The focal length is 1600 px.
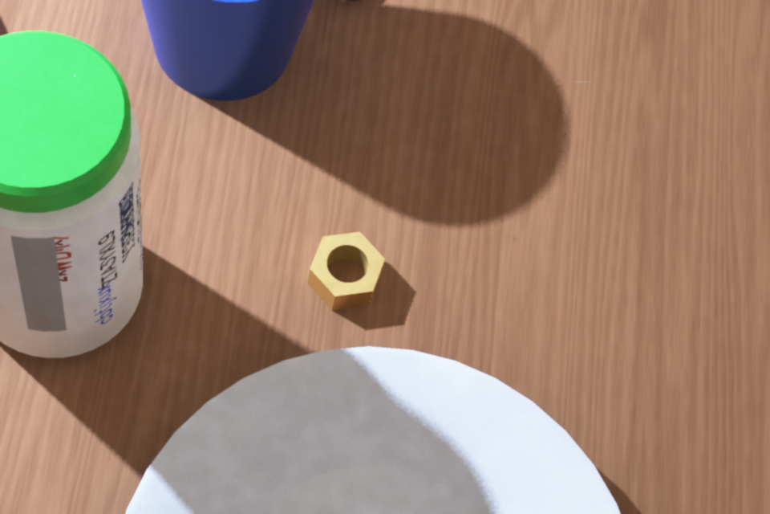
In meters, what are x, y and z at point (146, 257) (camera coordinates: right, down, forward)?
(-0.093, 0.000, 0.623)

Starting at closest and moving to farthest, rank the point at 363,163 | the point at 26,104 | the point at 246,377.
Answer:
1. the point at 26,104
2. the point at 246,377
3. the point at 363,163

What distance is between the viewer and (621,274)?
646 mm

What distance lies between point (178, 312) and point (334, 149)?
9.6cm

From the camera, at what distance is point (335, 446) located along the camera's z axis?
59.1 cm

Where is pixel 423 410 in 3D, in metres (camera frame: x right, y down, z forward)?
(0.014, 0.057, 0.595)

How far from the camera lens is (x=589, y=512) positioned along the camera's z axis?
581 mm

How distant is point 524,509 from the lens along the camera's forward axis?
588 mm

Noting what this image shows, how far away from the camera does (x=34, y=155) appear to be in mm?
489

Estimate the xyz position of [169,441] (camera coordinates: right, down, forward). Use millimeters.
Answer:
(-77, 65, 569)

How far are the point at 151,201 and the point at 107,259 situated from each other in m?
0.096

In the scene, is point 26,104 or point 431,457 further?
point 431,457

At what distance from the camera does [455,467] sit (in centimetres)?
59.4

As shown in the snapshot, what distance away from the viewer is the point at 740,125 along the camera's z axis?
2.246 feet

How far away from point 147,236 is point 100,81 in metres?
0.133

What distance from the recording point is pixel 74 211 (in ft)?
1.645

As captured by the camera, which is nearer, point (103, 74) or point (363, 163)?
point (103, 74)

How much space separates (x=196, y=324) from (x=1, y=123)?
0.478 ft

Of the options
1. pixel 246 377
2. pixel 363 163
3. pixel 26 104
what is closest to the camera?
pixel 26 104

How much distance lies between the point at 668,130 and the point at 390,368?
0.174 meters

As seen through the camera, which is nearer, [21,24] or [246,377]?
[246,377]

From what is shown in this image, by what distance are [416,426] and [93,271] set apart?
0.447 ft

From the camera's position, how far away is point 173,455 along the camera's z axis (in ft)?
1.863
